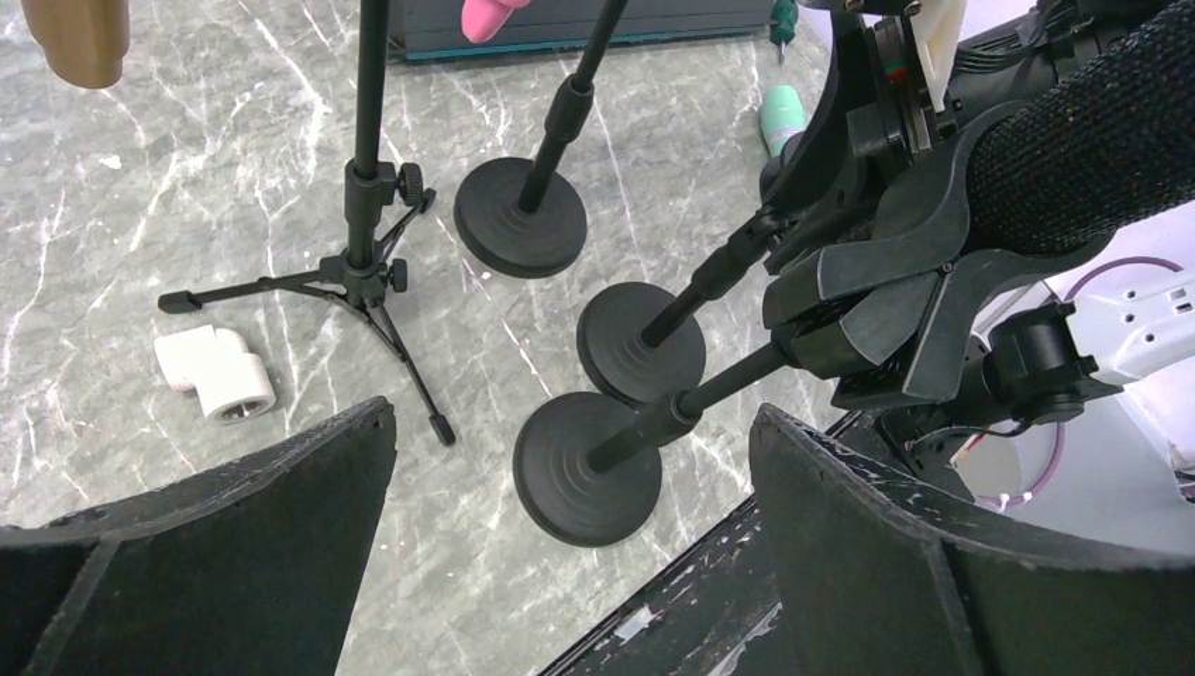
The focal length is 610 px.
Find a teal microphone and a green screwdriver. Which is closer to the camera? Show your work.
Teal microphone: pixel (782, 111), depth ≈ 63.5 cm
Green screwdriver: pixel (782, 35), depth ≈ 73.9 cm
Compare the depths: 63.5 < 73.9
Closer: teal microphone
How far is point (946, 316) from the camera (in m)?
0.157
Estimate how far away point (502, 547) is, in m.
0.398
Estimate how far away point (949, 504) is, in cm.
8.6
